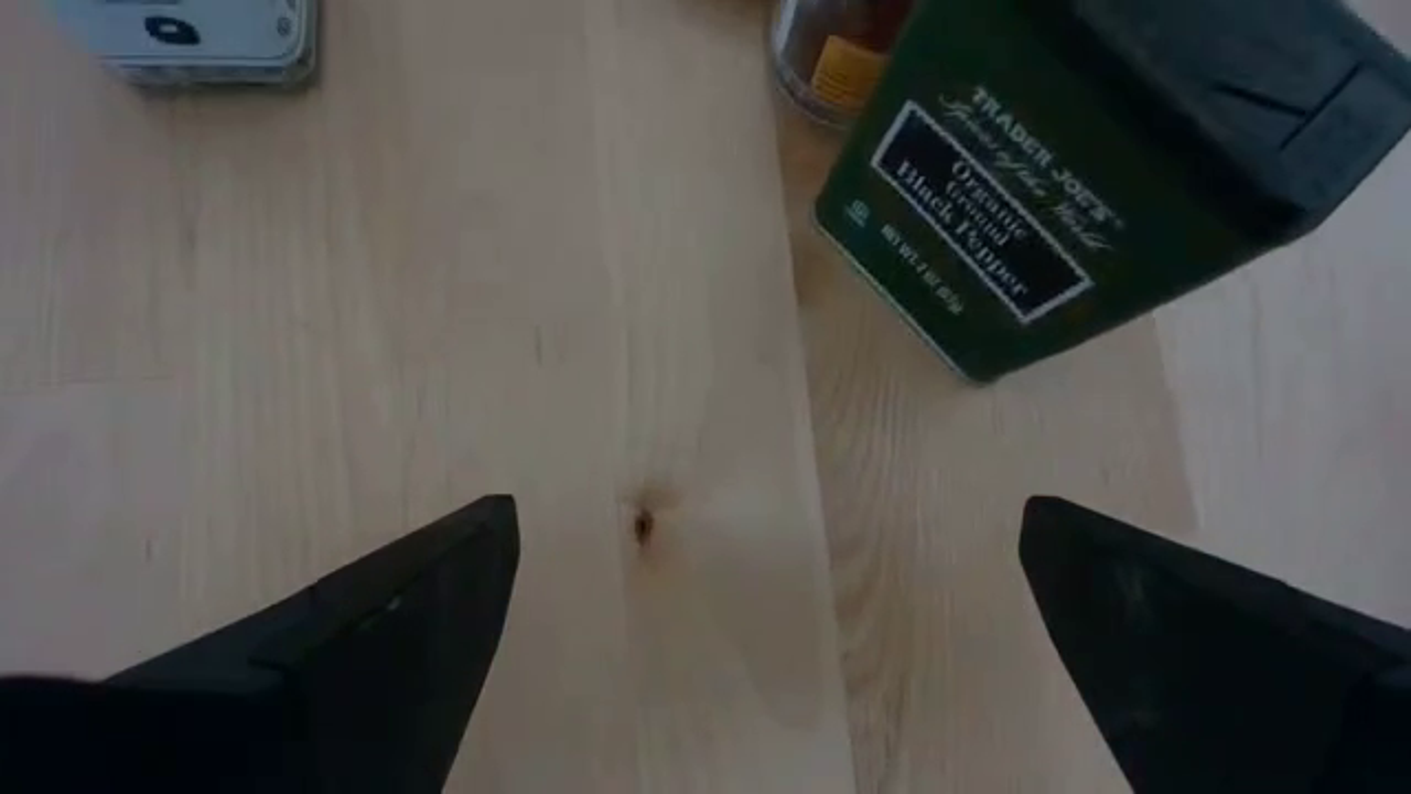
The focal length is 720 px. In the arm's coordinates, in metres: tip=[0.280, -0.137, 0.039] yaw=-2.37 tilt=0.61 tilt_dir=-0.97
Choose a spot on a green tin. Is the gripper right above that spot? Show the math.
Green tin: pixel (1074, 159)
Where the gripper would land: (736, 545)
Offset right in the image ~ 0.038 m
Offset up in the image ~ 0.049 m
Image right, in the arm's axes = (cos(yaw), sin(yaw)) = (cos(-2.37), sin(-2.37)) = (-0.717, -0.697)
Image up, in the arm's axes = (-sin(yaw), cos(yaw)) = (0.697, -0.717)
Move = offset right * image right + offset up * image up = 0.038 * (-0.717, -0.697) + 0.049 * (0.697, -0.717) = (0.007, -0.062) m
Goal = tip + move = (0.280, -0.137) + (0.007, -0.062) = (0.287, -0.199) m
Distance to move = sqrt(0.007**2 + (-0.062)**2) = 0.062 m
Lined up (within 0.02 m)? 0.062 >= 0.02, so no
